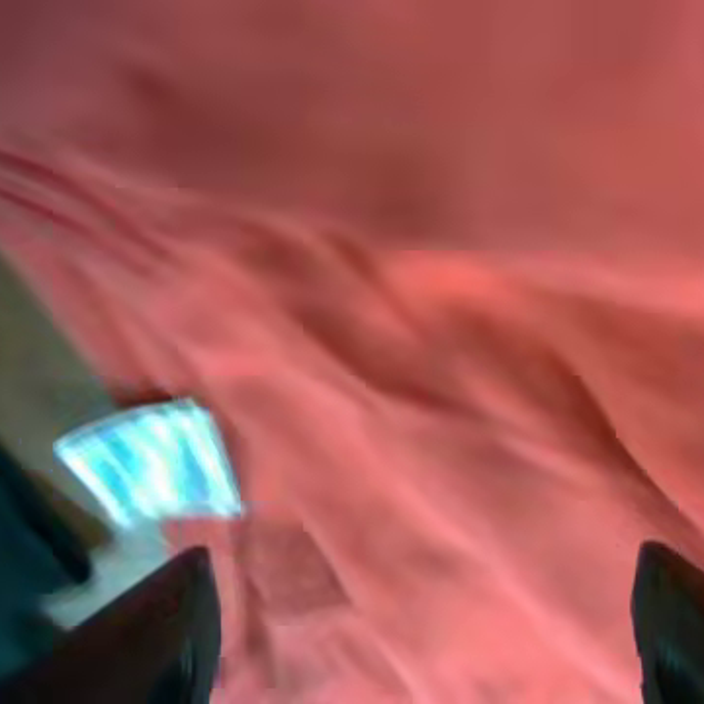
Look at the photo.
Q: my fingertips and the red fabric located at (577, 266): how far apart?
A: about 7.7 centimeters
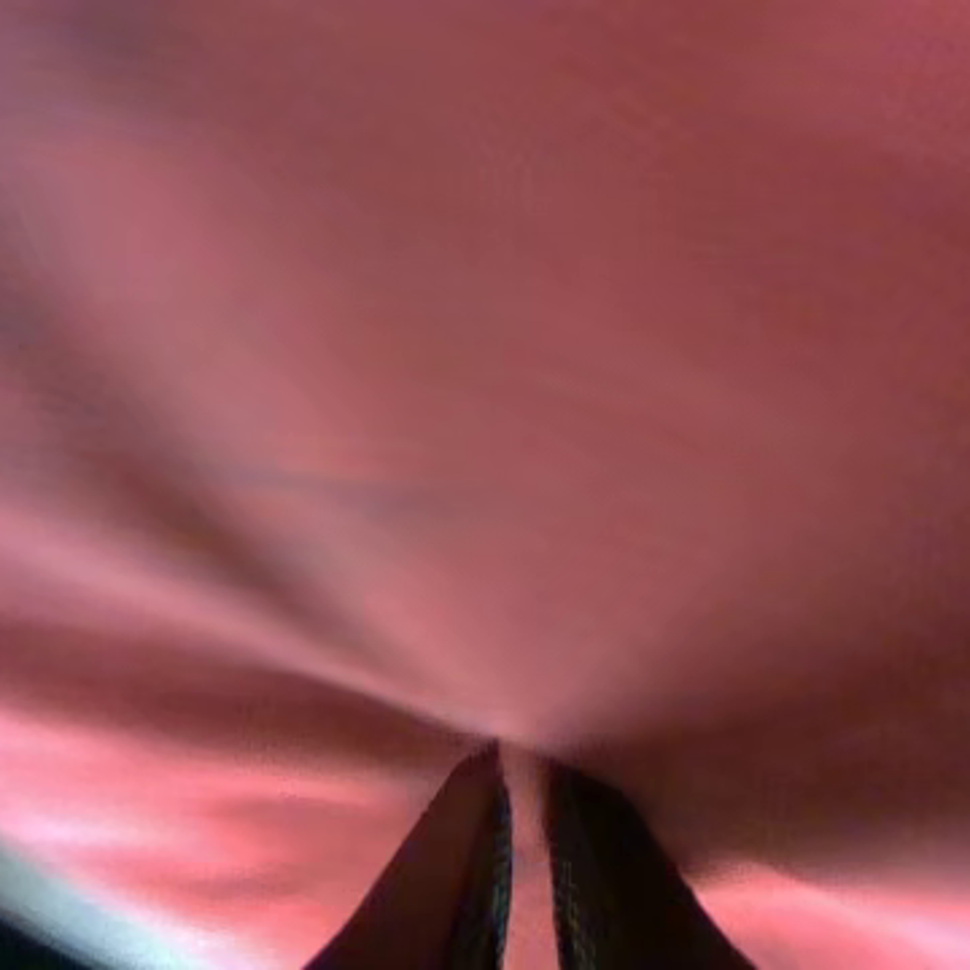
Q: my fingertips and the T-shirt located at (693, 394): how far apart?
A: about 5.1 centimeters
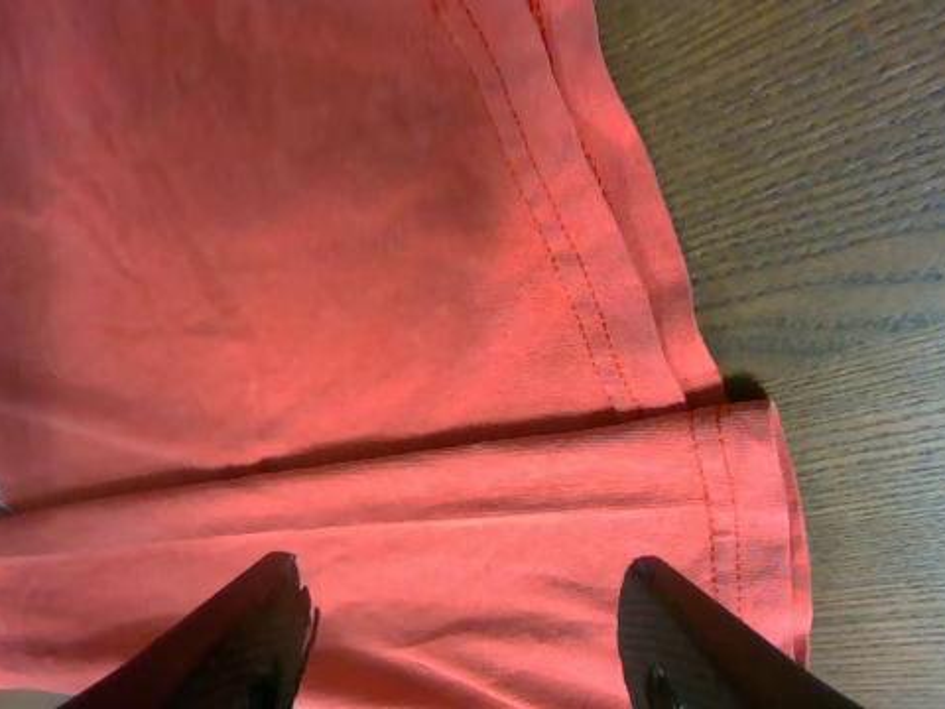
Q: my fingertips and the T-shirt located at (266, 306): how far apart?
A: about 13.7 centimeters
